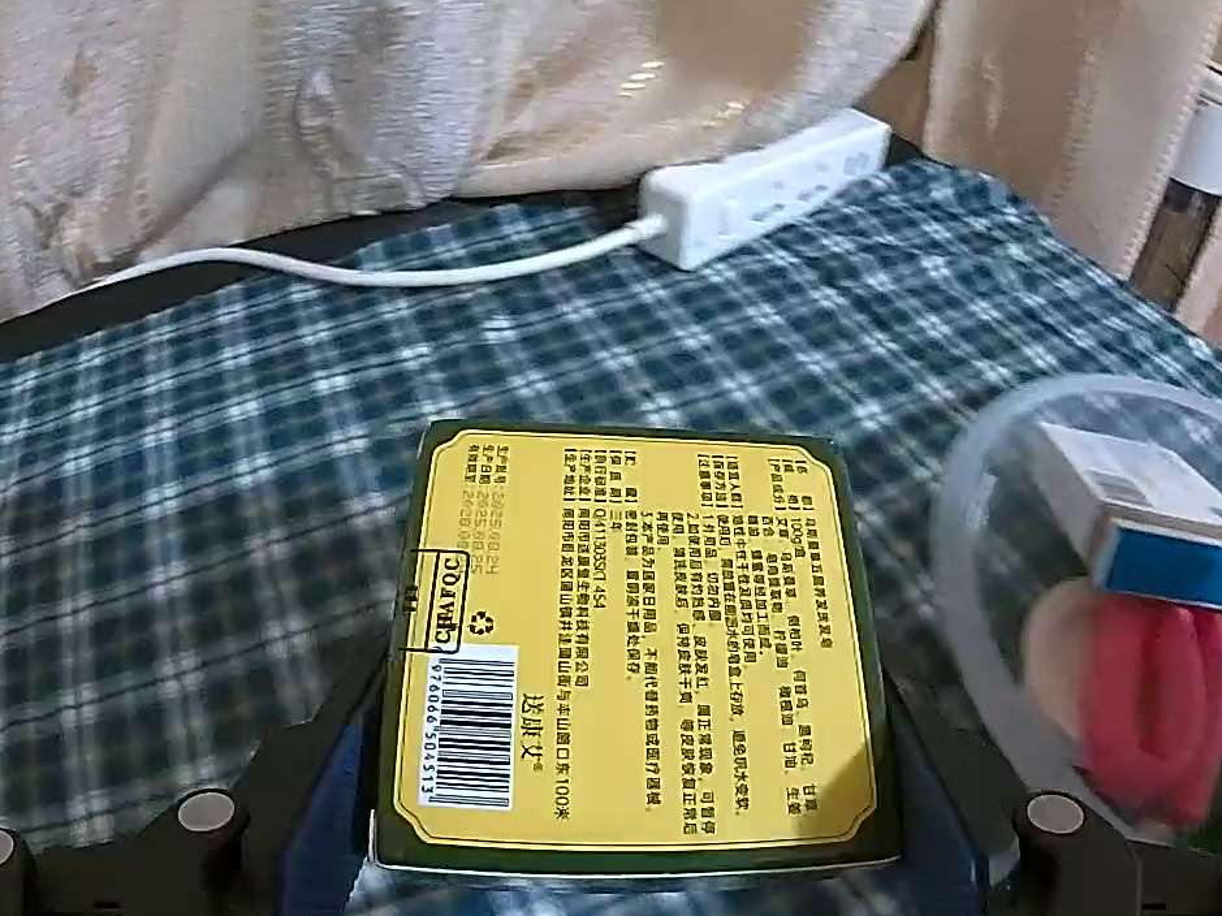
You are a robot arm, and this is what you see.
How many millimetres is the power strip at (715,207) from the camera along each axis? The axes are x right, y down, z forward; give signed x, y, z.
43, -113, 377
Where is the yellow label located with respect to the camera? Answer as x, y, z in millimetres, with axes x right, y down, z forward.
1, 28, 98
